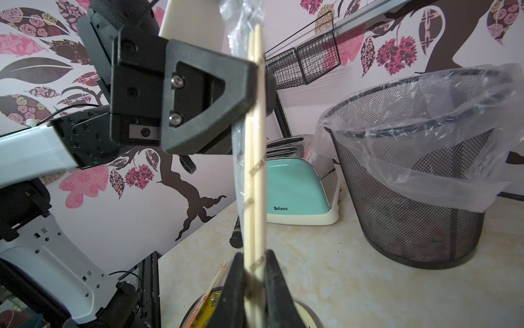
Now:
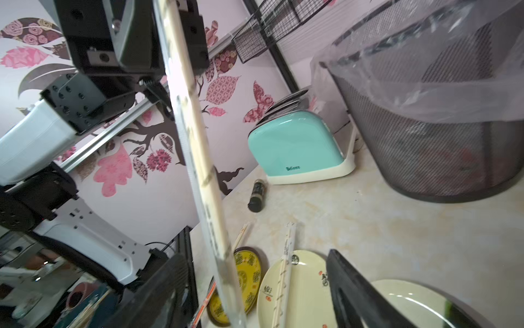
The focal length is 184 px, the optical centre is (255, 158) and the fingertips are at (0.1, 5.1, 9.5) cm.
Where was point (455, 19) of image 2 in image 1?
[443, 133]
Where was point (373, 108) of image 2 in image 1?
[365, 175]
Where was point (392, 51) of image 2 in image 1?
[391, 140]
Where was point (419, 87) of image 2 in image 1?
[409, 172]
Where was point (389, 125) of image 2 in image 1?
[379, 193]
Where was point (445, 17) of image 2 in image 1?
[435, 127]
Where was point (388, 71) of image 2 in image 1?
[385, 153]
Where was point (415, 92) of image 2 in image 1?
[406, 175]
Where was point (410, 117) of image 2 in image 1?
[398, 192]
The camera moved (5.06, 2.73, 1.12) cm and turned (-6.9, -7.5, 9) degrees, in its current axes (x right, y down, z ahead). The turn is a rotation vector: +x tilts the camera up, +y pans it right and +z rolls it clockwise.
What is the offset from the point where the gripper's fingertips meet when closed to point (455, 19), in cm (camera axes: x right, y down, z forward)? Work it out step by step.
In image 1: (443, 133)
Lens distortion: small, but non-square pixels can throw off triangulation
Estimated depth ≈ 15.8 cm
Right of the camera ≈ 17.3 cm
Down from the camera ≈ -11.1 cm
Offset = (right, down, depth) - fingertips = (17.3, -11.1, 15.8) - (0.1, 5.1, 9.5) = (17.2, -16.2, 6.3) cm
Is that point where the fingertips would close? no
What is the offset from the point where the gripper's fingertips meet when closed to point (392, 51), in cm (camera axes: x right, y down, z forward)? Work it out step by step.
In image 1: (391, 140)
Lens distortion: small
Corrected for the turn = (391, 140) rotated by (6.9, 7.5, -9) degrees = (430, 87)
Disparity in x = 430 - 392 = 38 px
Pixels from centre = 430 - 255 = 175 px
Depth = (focal length × move right - pixels from centre × move ahead) / disparity = (184 × 5.06 - 175 × 1.12) / 38 = (931.04 - 196) / 38 = 735.04 / 38 = 19.3 cm
Right of the camera ≈ 14.5 cm
Down from the camera ≈ -10.4 cm
Offset = (right, down, depth) - fingertips = (14.5, -10.4, 19.3) - (0.1, 5.1, 9.5) = (14.4, -15.5, 9.8) cm
Is that point where the fingertips would close? no
